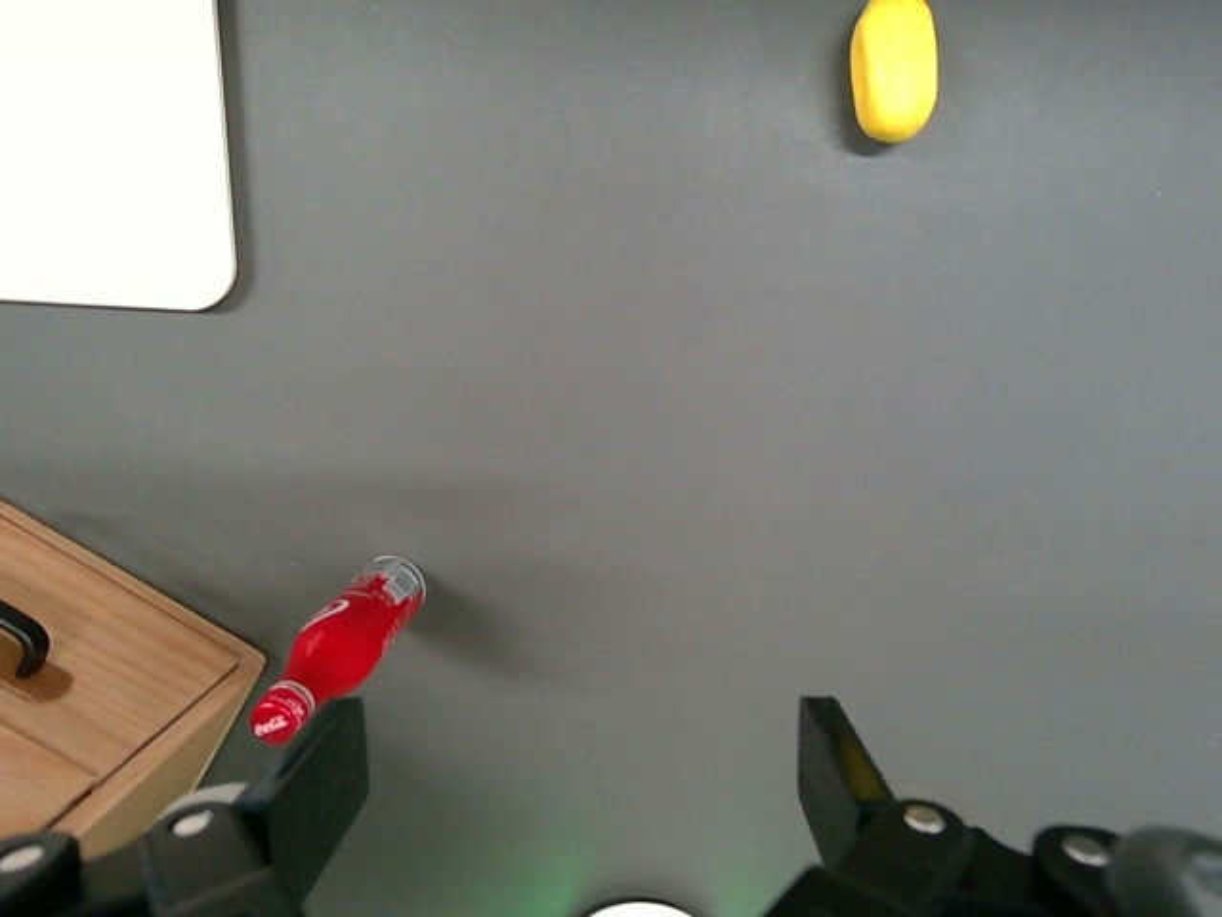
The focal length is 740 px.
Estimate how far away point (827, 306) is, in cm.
50.8
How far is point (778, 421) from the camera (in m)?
0.530
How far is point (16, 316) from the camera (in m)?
0.536
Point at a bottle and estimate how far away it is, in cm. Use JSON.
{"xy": [340, 644], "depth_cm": 45.9}
